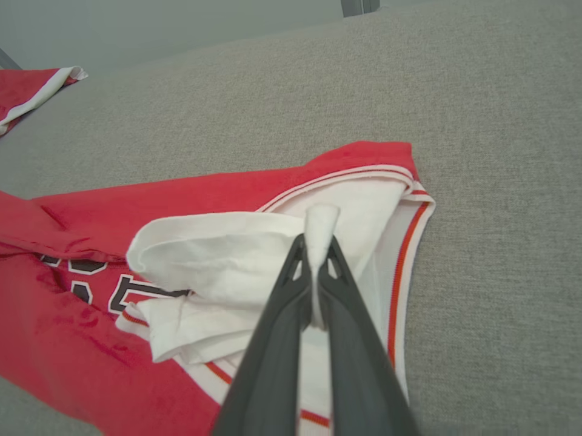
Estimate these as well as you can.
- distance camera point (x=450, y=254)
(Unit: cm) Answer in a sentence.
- Point (x=450, y=254) appears at a camera distance of 15.3 centimeters.
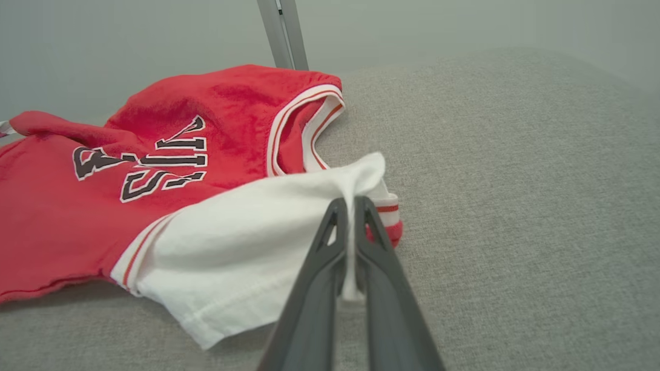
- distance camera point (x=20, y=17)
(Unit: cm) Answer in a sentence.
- Point (x=20, y=17) appears at a camera distance of 60.8 centimeters.
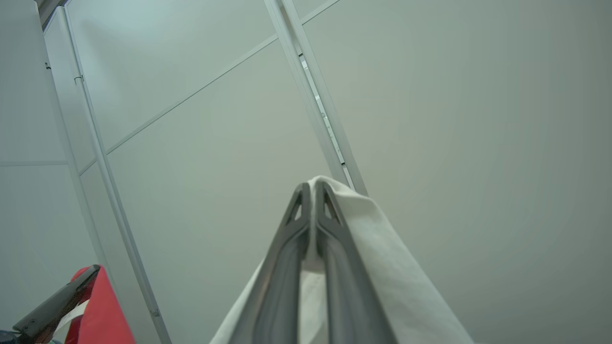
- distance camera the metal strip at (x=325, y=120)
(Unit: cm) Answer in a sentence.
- The metal strip at (x=325, y=120) appears at a camera distance of 73.2 centimeters.
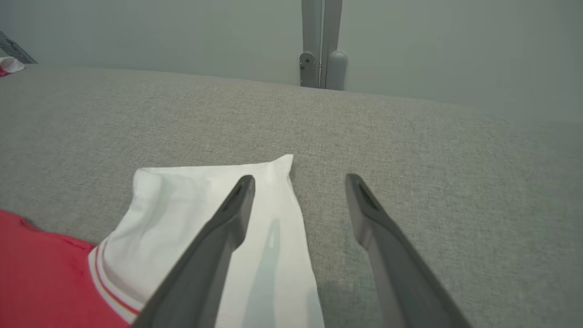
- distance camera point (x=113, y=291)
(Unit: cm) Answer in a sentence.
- Point (x=113, y=291) appears at a camera distance of 12.8 centimeters.
